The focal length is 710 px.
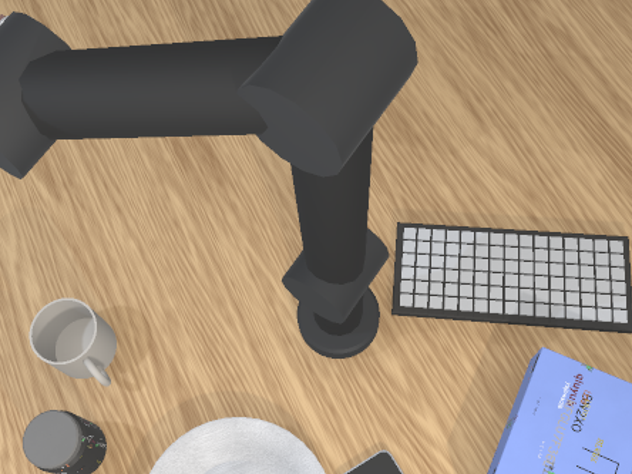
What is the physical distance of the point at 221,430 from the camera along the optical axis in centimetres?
86.8

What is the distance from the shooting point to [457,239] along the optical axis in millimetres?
959

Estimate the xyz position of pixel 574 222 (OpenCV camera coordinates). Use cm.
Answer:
(34.8, -1.8, 97.9)

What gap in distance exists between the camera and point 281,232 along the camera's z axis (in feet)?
3.260

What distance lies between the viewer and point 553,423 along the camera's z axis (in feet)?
2.667

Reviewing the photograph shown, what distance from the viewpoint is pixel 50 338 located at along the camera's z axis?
92.1cm

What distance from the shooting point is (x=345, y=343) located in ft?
2.917

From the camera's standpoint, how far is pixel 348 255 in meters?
0.658

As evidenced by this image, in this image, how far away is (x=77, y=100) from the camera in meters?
0.474

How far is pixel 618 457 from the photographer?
795 millimetres
